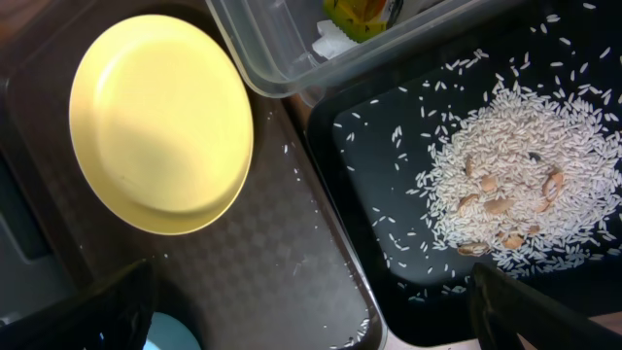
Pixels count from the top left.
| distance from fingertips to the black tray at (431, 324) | 20.0 cm |
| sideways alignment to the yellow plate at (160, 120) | Left by 13.5 cm |
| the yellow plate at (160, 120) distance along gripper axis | 20.6 cm |
